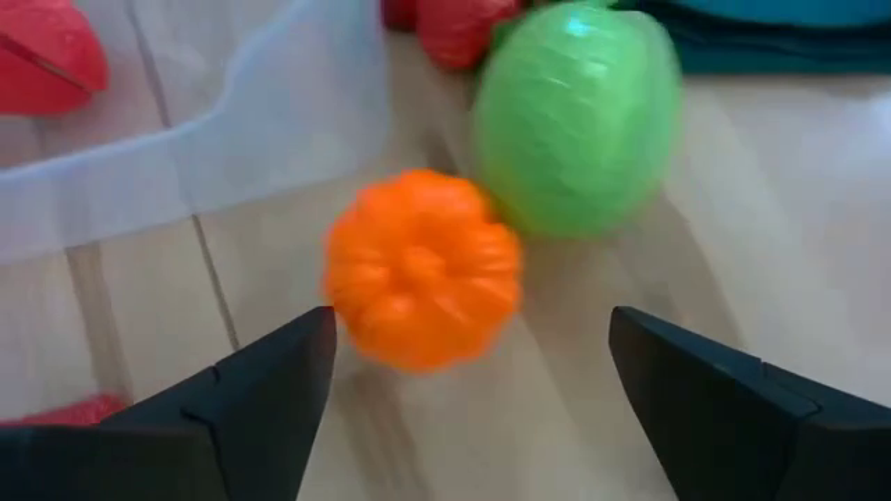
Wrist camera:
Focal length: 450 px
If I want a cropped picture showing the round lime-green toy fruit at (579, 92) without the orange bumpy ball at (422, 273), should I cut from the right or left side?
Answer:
left
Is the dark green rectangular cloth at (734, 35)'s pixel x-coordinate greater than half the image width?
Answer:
yes
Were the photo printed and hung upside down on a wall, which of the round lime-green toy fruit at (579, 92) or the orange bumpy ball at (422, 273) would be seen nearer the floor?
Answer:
the round lime-green toy fruit
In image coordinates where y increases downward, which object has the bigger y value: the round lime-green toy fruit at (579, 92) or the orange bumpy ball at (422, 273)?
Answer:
the orange bumpy ball
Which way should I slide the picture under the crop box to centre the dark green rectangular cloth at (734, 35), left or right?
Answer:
left
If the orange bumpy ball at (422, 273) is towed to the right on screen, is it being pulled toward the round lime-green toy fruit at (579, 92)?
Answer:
yes
